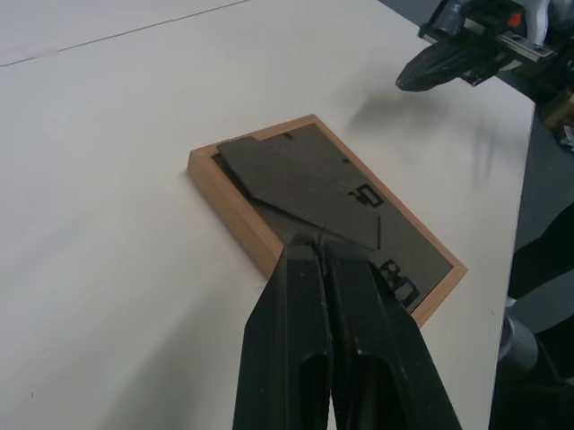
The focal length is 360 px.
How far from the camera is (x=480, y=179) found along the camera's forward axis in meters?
0.37

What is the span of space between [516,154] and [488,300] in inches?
9.68

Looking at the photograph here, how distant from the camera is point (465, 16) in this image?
10.70 inches

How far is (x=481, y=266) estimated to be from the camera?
289 mm

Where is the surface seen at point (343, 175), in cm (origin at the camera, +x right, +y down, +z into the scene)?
(4.0, -2.9, 24.8)

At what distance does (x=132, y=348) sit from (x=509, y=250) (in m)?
0.31

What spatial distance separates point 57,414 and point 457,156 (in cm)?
39.2

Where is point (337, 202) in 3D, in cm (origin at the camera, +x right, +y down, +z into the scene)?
(3.2, -0.9, 22.3)

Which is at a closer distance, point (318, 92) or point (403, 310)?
point (403, 310)

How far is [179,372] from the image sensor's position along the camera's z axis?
165 millimetres

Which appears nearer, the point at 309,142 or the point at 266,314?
the point at 266,314

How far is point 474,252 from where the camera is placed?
0.30m

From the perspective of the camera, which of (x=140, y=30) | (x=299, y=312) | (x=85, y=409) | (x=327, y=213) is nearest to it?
(x=299, y=312)

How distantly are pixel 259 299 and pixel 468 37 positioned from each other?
294 mm

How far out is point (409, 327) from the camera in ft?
0.21

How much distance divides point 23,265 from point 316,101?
0.857 feet

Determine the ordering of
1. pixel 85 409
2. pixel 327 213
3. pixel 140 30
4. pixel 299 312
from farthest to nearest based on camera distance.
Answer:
1. pixel 140 30
2. pixel 327 213
3. pixel 85 409
4. pixel 299 312

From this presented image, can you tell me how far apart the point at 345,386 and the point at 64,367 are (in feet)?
0.48

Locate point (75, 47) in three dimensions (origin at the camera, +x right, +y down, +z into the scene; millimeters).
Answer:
(-161, -129, 267)

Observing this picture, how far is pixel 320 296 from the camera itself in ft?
0.21

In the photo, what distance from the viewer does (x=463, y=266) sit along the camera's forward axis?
23.4cm

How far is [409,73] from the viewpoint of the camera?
27.6 cm
